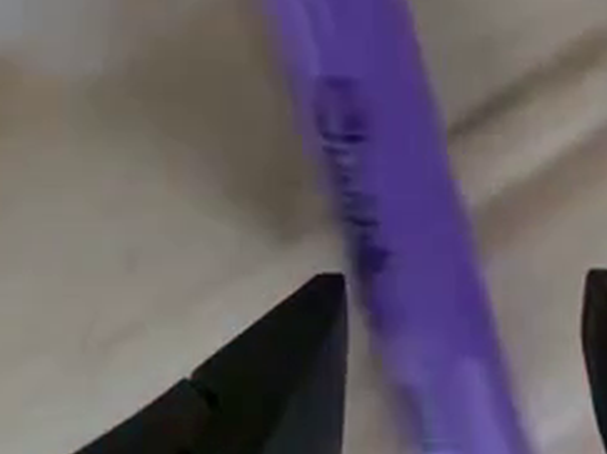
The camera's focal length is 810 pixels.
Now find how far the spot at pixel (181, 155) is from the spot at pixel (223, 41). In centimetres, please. ~1.7 cm
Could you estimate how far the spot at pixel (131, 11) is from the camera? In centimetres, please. ~10.4 cm
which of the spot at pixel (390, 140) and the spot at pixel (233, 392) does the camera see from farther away The spot at pixel (390, 140)
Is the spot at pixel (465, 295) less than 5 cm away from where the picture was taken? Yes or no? No
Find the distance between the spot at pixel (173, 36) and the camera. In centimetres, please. ~10.6 cm
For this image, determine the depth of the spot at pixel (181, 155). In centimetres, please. ~11.1 cm
